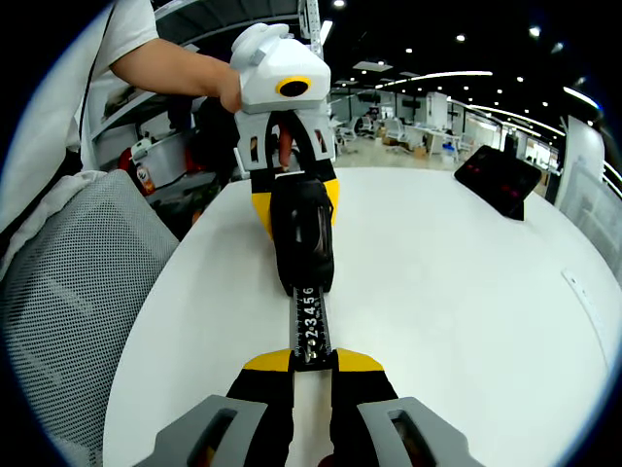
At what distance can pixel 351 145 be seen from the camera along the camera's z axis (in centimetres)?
412.7

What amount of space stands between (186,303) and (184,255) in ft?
0.31

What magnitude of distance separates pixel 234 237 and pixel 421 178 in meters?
0.42

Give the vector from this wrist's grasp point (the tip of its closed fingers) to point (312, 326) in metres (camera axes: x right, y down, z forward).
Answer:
(-0.005, -0.010, 0.003)

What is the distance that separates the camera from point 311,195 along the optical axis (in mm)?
157

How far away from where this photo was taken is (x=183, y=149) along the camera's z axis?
3.056 ft

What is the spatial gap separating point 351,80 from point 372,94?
2.352 ft

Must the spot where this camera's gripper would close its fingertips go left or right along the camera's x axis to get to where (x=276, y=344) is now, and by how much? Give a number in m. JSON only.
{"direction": "left", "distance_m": 0.033}

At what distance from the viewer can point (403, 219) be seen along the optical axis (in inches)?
10.75

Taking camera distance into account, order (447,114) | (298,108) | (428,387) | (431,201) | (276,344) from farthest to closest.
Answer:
1. (447,114)
2. (431,201)
3. (298,108)
4. (276,344)
5. (428,387)

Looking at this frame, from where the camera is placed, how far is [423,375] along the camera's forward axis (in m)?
0.11

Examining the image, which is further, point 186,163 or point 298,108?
point 186,163

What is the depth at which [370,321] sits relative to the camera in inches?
5.98

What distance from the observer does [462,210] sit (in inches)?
11.37

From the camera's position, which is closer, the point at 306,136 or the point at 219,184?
the point at 306,136

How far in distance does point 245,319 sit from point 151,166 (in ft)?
3.92

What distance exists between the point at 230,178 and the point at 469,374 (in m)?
1.11

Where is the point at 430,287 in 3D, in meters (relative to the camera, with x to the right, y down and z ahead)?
(0.110, 0.038, 0.171)

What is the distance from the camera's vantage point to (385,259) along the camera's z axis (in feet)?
0.69

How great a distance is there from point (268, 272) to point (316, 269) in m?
0.07

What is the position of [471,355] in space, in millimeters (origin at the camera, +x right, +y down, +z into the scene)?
(122, 84, 108)

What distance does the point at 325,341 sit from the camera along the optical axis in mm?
118

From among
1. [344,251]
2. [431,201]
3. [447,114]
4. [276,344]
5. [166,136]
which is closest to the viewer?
[276,344]

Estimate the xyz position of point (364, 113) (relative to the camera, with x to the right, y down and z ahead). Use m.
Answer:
(1.382, -3.660, 4.649)

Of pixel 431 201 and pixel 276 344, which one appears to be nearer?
pixel 276 344

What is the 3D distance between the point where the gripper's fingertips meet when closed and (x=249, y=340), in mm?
60

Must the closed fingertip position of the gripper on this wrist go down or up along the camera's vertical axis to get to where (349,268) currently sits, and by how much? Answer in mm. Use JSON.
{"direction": "up", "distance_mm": 41}
